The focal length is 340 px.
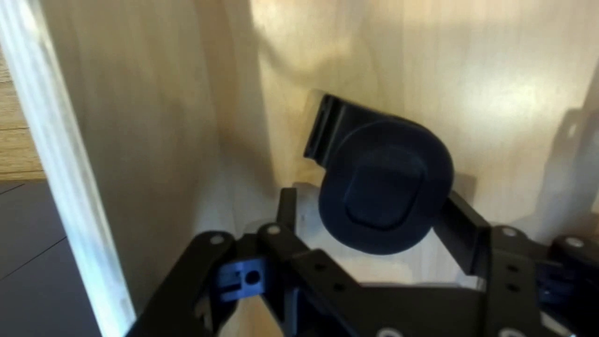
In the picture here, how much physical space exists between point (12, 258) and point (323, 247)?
694 mm

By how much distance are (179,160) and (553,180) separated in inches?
6.47

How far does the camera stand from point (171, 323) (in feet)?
0.260

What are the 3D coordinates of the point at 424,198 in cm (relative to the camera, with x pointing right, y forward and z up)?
(5.0, 14.0, -1.2)

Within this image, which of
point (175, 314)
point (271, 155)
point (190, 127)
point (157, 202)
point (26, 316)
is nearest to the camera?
point (175, 314)

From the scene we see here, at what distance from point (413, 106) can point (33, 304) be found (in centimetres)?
56.1

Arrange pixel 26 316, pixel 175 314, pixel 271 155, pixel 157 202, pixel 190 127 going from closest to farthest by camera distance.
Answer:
pixel 175 314 → pixel 157 202 → pixel 190 127 → pixel 271 155 → pixel 26 316

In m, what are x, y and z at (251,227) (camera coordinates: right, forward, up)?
(-0.027, 0.185, -0.031)

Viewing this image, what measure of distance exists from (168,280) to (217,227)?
0.233 ft

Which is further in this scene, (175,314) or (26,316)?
(26,316)

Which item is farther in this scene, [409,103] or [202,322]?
[409,103]

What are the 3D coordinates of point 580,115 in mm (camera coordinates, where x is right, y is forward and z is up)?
(119, 147, 23)

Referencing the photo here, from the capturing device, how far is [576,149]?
0.152m

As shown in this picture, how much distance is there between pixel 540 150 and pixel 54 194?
18.3 centimetres

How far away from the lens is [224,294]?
4.46 inches

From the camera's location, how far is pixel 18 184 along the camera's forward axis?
1.124 m

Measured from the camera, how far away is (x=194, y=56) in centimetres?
14.8

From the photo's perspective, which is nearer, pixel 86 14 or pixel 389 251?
pixel 86 14

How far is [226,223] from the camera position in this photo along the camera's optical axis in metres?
0.175

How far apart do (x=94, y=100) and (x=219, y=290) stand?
0.220ft

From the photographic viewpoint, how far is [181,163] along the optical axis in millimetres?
133

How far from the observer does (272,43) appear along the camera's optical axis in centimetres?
15.1

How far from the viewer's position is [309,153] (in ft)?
0.532
